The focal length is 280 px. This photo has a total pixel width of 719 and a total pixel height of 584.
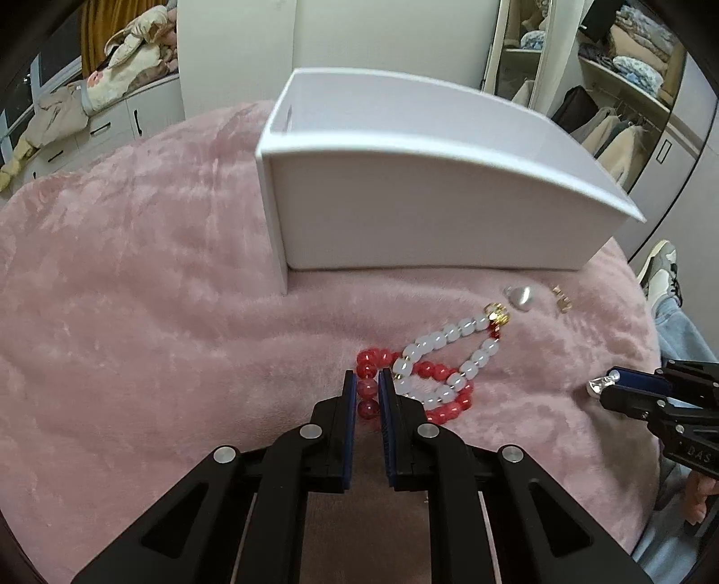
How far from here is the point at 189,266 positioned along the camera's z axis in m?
0.168

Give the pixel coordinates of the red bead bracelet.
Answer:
(450, 407)

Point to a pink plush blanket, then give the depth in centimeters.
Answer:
(135,288), 15.1 centimeters

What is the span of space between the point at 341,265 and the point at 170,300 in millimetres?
119

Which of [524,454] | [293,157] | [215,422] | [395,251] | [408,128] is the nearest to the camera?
[524,454]

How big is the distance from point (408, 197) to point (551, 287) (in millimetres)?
167

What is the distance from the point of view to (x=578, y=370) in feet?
0.526

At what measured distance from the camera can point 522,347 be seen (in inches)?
6.56

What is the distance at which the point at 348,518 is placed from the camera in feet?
0.344

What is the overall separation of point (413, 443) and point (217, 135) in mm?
379

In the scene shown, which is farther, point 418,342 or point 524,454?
point 418,342

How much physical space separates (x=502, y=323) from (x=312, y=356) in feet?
0.412

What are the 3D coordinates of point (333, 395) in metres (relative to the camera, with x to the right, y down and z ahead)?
(-0.015, 0.044, 0.139)

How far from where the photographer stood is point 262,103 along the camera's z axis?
334mm

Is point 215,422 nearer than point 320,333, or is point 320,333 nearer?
point 215,422

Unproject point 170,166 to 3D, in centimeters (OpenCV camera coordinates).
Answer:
(-21.7, -16.3, 22.7)

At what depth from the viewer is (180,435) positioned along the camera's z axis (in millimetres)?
112

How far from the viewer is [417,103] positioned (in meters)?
0.207

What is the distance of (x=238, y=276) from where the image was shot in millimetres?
171
